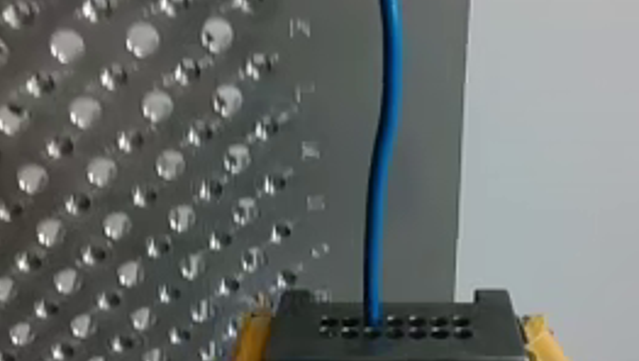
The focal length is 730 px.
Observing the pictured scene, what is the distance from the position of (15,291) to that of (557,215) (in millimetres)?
954

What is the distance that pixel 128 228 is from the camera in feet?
0.786

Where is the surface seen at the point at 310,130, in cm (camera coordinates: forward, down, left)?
(22.8, -1.5, 0.3)

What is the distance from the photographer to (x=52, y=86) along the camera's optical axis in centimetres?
21.4

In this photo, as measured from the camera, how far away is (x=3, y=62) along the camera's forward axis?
210 mm

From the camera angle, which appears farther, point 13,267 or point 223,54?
point 13,267

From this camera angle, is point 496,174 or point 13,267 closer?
point 13,267

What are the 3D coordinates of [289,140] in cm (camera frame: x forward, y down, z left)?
(22.9, -1.2, 0.9)

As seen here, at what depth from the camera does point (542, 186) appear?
1055 millimetres

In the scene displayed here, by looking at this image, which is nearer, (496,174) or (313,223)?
(313,223)

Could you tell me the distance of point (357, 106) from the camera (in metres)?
0.226

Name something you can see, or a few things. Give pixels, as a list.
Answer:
- blue cable (384,171)

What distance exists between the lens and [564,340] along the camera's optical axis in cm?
122.6

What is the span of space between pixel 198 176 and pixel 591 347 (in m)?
1.172

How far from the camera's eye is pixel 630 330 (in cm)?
122.9

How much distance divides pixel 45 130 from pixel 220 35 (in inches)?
2.29

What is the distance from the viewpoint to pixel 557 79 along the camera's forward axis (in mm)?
967

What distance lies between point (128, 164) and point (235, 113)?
0.119 ft
